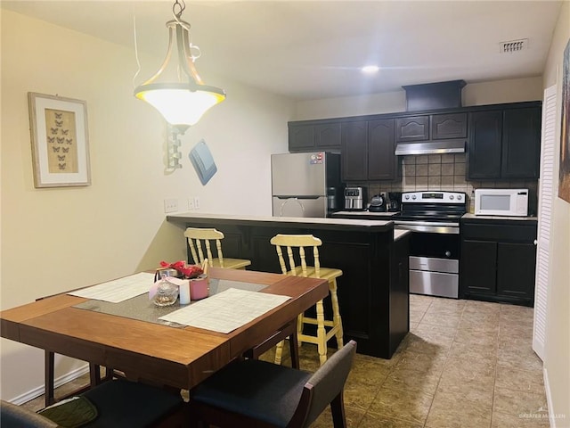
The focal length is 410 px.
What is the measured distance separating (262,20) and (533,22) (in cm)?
184

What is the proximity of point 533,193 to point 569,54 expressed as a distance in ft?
9.96

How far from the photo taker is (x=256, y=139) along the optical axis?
15.9 ft

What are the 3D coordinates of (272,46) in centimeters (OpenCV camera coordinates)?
(-10, -131, 324)

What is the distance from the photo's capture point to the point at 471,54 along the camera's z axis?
354 cm

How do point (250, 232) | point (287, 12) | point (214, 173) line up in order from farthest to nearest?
point (214, 173) → point (250, 232) → point (287, 12)

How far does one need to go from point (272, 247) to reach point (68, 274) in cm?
147

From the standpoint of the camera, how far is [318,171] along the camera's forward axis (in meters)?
4.95

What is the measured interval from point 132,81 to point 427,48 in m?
2.37

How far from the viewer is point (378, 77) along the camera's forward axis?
432cm

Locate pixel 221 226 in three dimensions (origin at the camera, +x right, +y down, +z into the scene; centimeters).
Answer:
(-55, 10, 354)

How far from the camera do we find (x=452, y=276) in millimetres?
4414

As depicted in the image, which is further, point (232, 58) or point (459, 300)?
point (459, 300)

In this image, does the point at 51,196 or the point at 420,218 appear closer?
the point at 51,196

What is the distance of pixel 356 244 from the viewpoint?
2.98m

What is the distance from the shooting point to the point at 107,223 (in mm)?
3055

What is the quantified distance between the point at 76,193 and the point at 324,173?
9.37 ft

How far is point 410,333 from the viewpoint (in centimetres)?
347

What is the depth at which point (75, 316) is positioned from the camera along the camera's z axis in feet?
5.53

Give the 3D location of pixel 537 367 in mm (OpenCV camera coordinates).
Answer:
(1731, 1053, 2830)

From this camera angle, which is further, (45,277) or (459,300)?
(459,300)

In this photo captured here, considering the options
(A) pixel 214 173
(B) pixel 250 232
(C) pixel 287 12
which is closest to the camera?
(C) pixel 287 12

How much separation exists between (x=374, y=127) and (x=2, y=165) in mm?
3859
